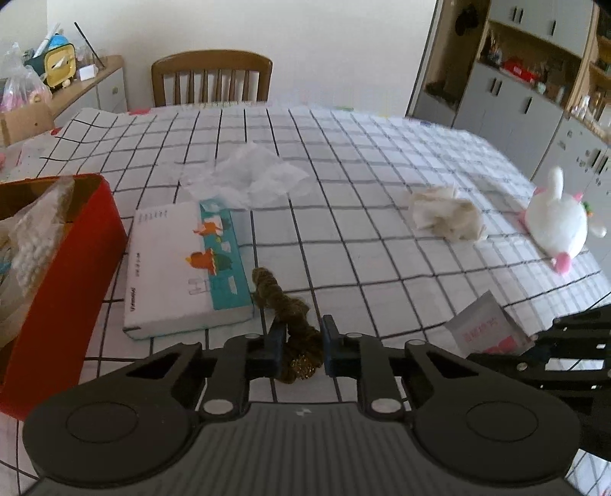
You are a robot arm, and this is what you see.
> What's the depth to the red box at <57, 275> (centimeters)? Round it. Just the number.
12
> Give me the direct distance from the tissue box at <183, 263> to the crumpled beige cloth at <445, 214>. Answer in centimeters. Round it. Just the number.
25
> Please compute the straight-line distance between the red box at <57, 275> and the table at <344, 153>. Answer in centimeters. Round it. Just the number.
35
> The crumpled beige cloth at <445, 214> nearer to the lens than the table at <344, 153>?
yes
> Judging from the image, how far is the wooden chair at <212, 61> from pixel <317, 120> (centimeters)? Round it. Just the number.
67
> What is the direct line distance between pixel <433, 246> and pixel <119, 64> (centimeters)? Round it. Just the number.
113
